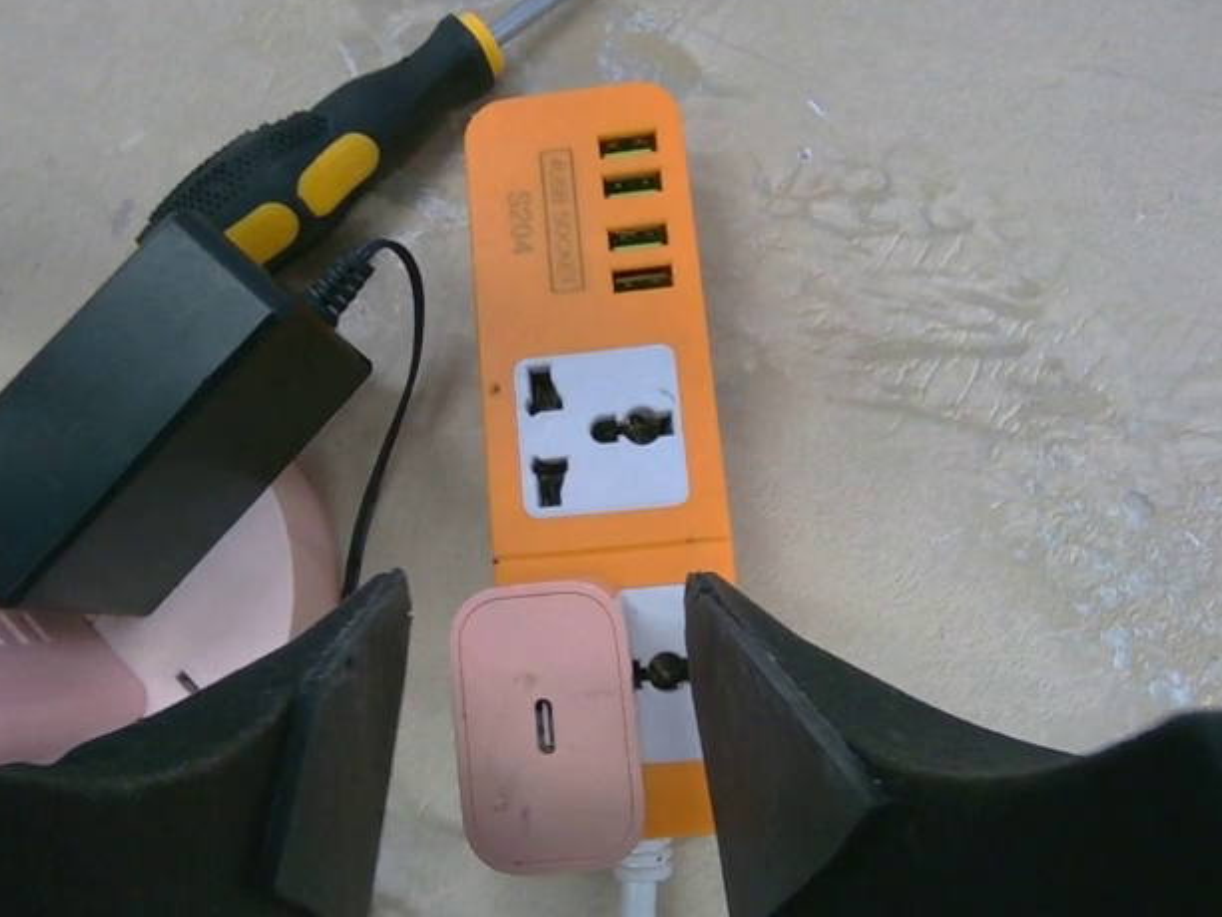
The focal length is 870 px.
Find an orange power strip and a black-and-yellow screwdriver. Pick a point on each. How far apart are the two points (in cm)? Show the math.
Orange power strip: pixel (609, 503), depth ≈ 17.6 cm
Black-and-yellow screwdriver: pixel (276, 188), depth ≈ 19.8 cm
Offset in the image plane ≈ 10.3 cm
Depth offset = 19.8 - 17.6 = 2.2 cm
Total distance = √(offset in the image plane² + depth offset²) = √(10.3² + 2.2²) = 10.5 cm
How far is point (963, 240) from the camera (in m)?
0.211
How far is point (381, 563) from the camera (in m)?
0.209
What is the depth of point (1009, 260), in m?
0.209
